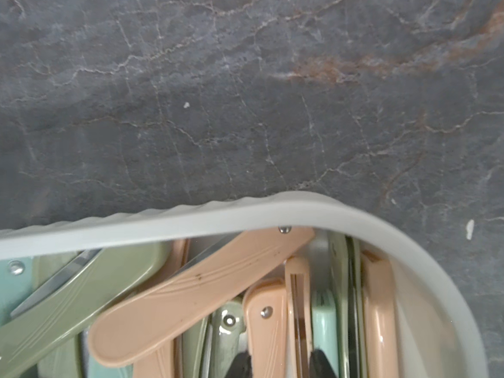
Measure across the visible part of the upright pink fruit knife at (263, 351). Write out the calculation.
True size ≈ 1.6 cm
Opposite edges: (249, 352), (285, 350)
Size in the image = sqrt((285 - 249)^2 + (352 - 350)^2) = 36 px
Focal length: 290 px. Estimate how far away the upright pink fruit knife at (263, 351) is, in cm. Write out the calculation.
Distance = focal length * true size / size in the image = 290 * 1.6 / 36 = 12.9 cm
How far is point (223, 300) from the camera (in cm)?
11.9
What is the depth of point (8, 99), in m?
0.15
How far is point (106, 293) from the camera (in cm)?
12.1
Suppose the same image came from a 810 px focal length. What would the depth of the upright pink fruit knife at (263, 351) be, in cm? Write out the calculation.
Distance = focal length * true size / size in the image = 810 * 1.6 / 36 = 36.0 cm
